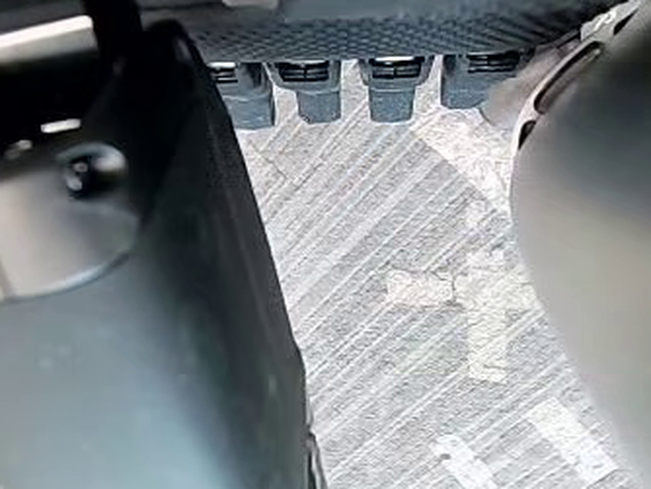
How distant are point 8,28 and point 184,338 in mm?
33

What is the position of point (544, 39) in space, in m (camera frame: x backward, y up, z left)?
(-0.094, 0.033, -0.036)

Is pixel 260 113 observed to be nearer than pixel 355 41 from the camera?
No

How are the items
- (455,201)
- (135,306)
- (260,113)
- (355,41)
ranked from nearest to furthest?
(135,306) < (355,41) < (260,113) < (455,201)

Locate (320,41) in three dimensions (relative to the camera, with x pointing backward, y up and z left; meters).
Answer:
(-0.091, 0.032, 0.001)

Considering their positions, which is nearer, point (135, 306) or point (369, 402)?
point (135, 306)

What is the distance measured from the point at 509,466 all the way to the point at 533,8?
66.9 cm

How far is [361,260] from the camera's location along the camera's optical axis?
628 millimetres

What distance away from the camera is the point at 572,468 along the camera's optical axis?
63.4 centimetres

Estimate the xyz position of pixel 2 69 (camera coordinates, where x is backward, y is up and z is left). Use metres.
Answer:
(-0.055, 0.016, 0.030)

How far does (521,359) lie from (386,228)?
7.69 inches

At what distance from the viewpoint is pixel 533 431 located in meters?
0.634

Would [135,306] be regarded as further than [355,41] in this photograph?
No

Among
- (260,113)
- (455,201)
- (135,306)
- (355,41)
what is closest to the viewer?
(135,306)

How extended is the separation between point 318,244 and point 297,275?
0.045m

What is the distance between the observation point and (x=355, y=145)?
592 millimetres

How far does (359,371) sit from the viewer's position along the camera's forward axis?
2.194 ft

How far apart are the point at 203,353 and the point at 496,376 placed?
2.018 feet

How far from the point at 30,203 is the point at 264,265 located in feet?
0.107

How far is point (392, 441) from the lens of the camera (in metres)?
0.685

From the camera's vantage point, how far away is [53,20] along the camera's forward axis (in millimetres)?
54

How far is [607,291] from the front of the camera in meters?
0.115

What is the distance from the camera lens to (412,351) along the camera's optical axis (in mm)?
644
